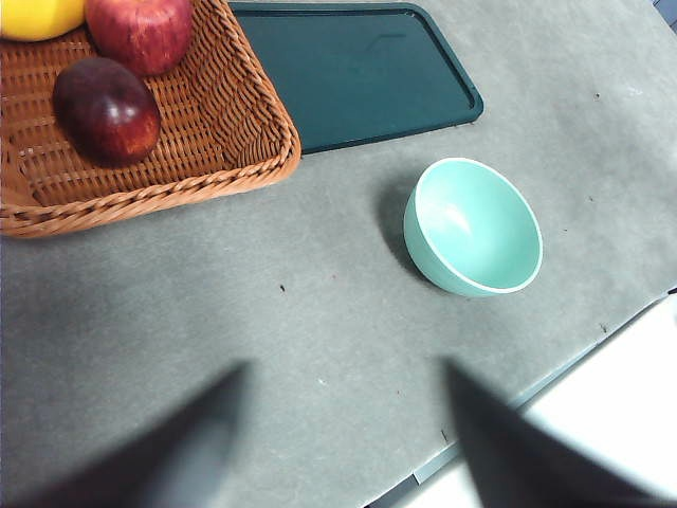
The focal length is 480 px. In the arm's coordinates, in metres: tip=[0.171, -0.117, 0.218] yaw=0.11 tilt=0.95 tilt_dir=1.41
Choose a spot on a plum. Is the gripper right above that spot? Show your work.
Plum: pixel (106, 108)
Spot straight below the gripper: (228, 470)
Offset right in the picture: about -0.104 m
Offset up in the picture: about 0.180 m
Picture right, in the arm's axes = (cos(yaw), sin(yaw)) = (cos(0.11), sin(0.11)) = (0.994, 0.110)
Picture up, in the arm's axes = (-sin(yaw), cos(yaw)) = (-0.110, 0.994)
Move = offset right * picture right + offset up * picture up = -0.104 * (0.994, 0.110) + 0.180 * (-0.110, 0.994) = (-0.123, 0.167) m
Goal = tip + move = (0.171, -0.117) + (-0.123, 0.167) = (0.048, 0.050) m
Length of the move = sqrt((-0.123)^2 + 0.167^2) = 0.207 m
Lined up (within 0.02 m)? 0.207 >= 0.02, so no
